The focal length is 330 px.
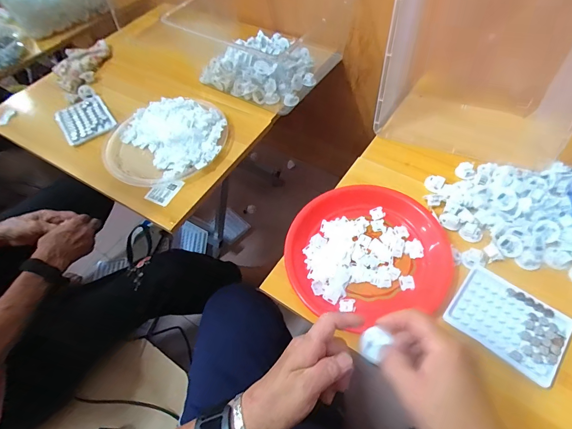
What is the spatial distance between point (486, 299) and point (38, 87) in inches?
42.82

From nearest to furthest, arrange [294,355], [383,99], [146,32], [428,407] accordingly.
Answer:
[428,407]
[294,355]
[383,99]
[146,32]

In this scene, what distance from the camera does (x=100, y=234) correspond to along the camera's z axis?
3.336 ft

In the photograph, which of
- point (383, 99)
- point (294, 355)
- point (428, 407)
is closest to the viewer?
point (428, 407)

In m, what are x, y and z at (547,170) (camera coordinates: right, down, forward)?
(0.423, -0.071, 0.501)

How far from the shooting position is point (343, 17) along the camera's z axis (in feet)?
2.374

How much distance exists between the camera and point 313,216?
0.517m

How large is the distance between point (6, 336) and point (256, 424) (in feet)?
1.280

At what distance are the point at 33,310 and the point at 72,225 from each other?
0.173m

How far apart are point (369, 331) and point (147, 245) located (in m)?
0.979

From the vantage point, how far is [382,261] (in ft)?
1.541

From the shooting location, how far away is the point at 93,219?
675 millimetres

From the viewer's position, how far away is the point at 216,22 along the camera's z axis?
857 mm

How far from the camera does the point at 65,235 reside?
0.624 metres

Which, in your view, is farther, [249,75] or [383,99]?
[249,75]

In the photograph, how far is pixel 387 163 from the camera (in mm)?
577

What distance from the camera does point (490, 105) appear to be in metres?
0.622

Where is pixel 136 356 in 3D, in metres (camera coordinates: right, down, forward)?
(-0.280, 0.269, 0.644)

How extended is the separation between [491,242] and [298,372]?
0.341 metres

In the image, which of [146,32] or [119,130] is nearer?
[119,130]

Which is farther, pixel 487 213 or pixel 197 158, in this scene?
pixel 197 158

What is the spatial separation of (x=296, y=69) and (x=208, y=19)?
0.277 meters

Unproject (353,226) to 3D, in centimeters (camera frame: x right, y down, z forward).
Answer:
(10.7, 1.9, 50.9)
